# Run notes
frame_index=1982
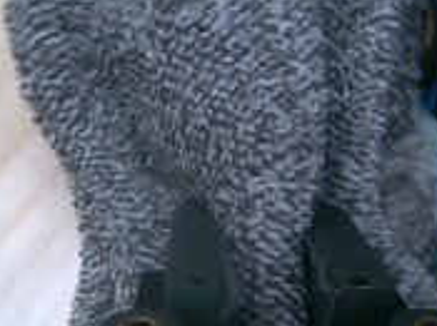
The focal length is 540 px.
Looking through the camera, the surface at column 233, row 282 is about 8.2 cm away.
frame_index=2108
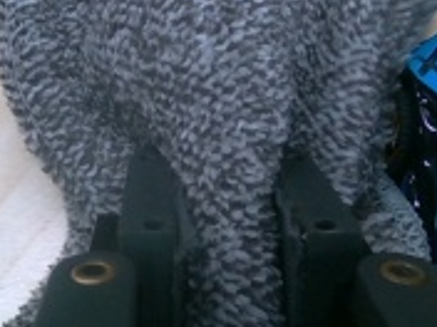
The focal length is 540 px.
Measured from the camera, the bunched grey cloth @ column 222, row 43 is 8.6 cm away.
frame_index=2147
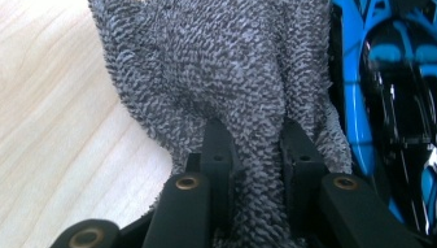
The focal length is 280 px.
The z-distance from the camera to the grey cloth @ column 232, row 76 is 8.5 cm.
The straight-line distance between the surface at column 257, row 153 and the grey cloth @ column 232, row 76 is 2.5 cm.
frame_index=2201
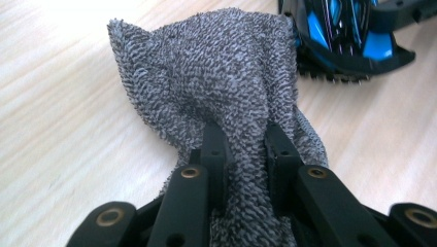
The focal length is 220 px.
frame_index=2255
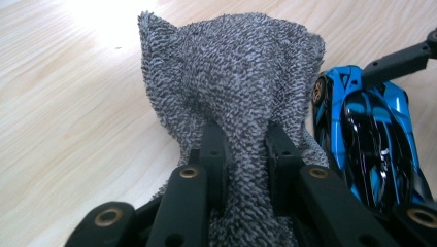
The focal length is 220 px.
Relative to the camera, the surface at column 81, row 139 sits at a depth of 16.7 cm.
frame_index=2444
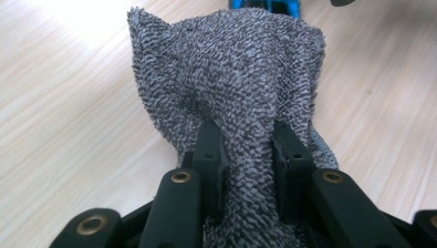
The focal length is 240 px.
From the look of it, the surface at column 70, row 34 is 22.7 cm from the camera.
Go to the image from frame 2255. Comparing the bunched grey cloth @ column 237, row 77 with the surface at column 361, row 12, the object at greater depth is the surface at column 361, row 12.
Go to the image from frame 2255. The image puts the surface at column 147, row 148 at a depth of 16.8 cm.
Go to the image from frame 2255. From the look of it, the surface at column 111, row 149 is 16.6 cm from the camera.
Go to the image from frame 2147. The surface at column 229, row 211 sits 7.4 cm from the camera.
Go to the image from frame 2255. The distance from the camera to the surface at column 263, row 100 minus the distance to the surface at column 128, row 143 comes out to -8.6 cm.
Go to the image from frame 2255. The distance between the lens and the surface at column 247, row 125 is 7.9 cm.
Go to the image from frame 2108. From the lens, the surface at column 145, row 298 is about 7.2 cm away.
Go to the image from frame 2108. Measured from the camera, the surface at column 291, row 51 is 8.9 cm away.
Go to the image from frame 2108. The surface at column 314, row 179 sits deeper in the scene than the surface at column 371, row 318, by 2.0 cm.
